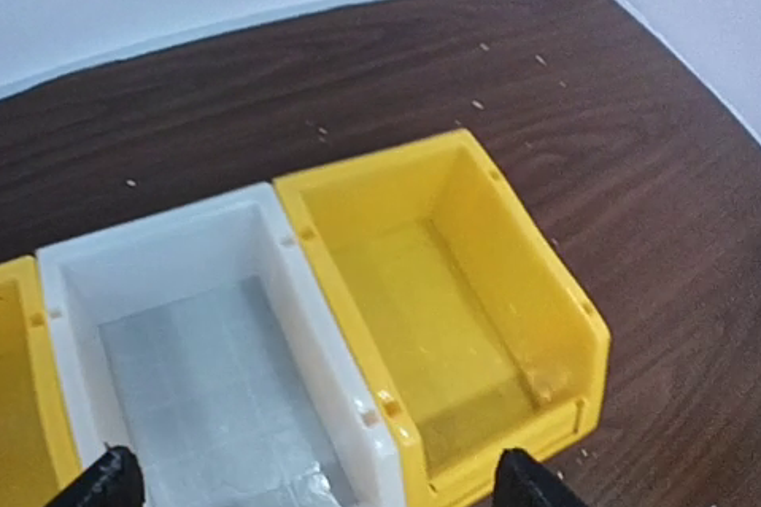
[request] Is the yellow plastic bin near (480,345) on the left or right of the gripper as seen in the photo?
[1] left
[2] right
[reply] [2] right
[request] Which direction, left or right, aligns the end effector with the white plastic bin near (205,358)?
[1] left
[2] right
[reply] [1] left
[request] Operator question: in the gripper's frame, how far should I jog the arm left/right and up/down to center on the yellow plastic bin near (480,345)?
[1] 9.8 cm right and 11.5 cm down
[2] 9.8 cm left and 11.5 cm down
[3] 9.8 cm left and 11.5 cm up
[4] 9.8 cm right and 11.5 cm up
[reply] [1] 9.8 cm right and 11.5 cm down
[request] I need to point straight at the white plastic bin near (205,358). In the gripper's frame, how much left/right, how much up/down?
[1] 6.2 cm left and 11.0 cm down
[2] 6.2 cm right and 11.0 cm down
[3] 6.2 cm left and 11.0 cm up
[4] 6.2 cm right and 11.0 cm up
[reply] [1] 6.2 cm left and 11.0 cm down
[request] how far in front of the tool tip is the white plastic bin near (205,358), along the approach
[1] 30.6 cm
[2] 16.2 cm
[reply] [2] 16.2 cm
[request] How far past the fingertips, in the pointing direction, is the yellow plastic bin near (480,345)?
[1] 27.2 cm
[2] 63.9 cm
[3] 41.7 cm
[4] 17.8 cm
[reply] [4] 17.8 cm
